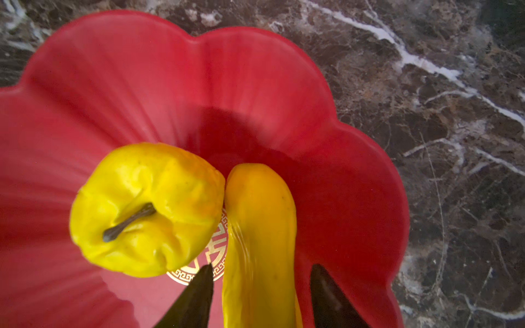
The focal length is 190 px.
Q1. The distance from the gripper fingertips to the long yellow fruit near <258, 215> is what, in cm? No need to be exact. Spell it out.
A1. Three centimetres

